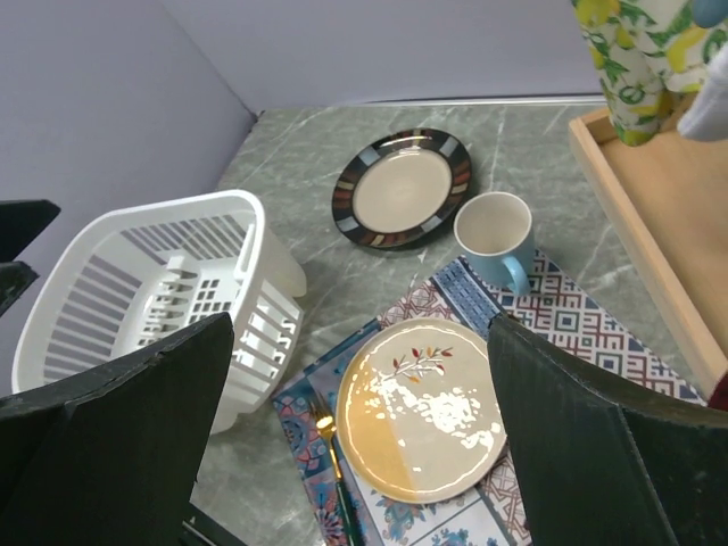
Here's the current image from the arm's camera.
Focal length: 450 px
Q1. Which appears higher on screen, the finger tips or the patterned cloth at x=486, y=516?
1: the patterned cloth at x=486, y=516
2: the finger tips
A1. 2

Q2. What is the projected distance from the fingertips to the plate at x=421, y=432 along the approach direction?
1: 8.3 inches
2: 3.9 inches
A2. 2

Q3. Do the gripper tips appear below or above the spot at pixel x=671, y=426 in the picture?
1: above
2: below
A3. 1

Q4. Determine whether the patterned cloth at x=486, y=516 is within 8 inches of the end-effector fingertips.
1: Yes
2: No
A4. 2

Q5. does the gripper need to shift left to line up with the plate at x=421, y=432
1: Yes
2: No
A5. 2

